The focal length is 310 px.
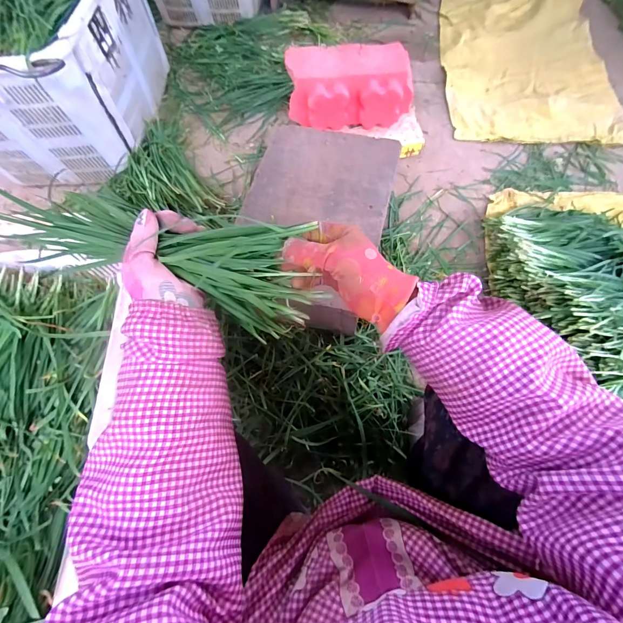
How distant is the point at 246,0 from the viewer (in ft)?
3.82

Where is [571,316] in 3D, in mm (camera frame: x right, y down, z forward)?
(496, 10, 589)

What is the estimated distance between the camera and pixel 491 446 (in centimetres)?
26.6

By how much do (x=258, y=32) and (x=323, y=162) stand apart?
0.93m

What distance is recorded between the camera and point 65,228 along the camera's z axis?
0.28 meters

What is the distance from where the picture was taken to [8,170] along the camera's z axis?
891 mm

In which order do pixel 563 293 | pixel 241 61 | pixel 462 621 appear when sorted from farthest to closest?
1. pixel 241 61
2. pixel 563 293
3. pixel 462 621

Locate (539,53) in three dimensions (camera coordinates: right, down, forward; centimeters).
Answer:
(82.3, -93.1, 111.5)

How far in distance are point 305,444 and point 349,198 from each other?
1.656 ft

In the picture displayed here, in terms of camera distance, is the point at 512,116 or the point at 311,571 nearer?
the point at 311,571

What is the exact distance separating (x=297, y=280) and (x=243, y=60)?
3.965 ft

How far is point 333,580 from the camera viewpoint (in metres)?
0.29

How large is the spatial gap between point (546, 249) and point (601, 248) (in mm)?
145

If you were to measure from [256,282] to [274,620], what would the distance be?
320 mm

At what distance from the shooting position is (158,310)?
0.28m

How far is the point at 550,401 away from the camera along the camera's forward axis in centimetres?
24.1

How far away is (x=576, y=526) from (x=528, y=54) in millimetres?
1538

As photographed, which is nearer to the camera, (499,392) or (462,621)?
(462,621)

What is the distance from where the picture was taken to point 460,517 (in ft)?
1.02

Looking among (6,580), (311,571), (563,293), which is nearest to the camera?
(311,571)

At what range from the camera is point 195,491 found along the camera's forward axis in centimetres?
26.7

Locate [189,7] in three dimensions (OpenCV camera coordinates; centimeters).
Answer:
(-46.9, -117.1, 119.1)

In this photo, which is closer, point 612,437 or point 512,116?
point 612,437
